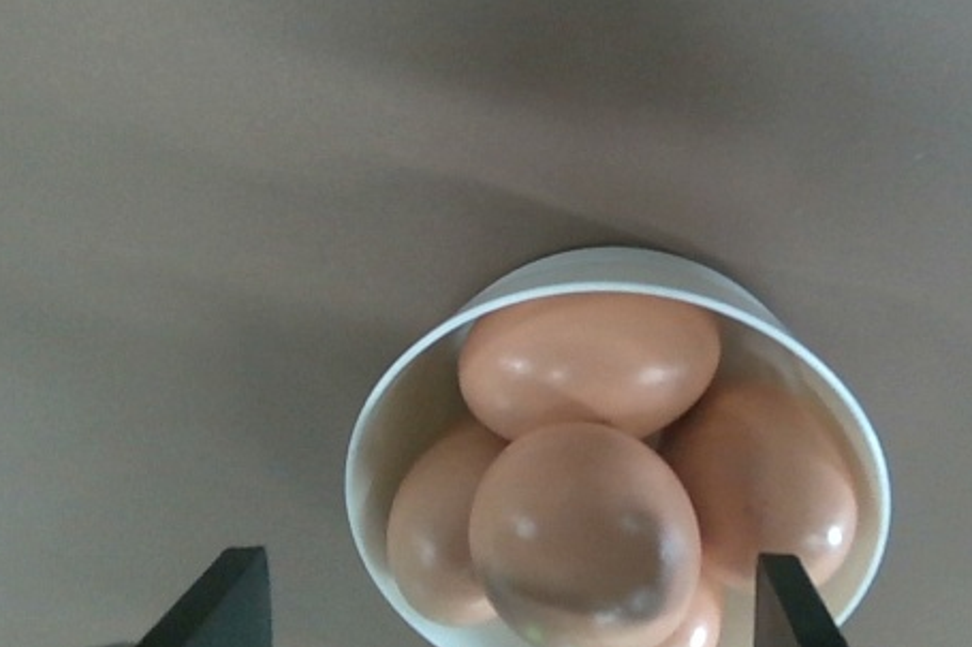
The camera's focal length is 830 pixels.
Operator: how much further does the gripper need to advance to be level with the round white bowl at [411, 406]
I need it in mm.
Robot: 27 millimetres.
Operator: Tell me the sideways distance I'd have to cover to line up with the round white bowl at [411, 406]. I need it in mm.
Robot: Left 26 millimetres.
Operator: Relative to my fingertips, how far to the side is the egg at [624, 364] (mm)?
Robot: Right 21 millimetres.
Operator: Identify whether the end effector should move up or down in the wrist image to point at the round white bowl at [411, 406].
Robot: Up.
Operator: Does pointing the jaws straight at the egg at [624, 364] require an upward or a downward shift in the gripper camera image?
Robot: Up.
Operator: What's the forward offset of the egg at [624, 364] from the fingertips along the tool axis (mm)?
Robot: 10 millimetres.
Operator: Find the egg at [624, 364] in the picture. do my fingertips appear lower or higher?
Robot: Lower.
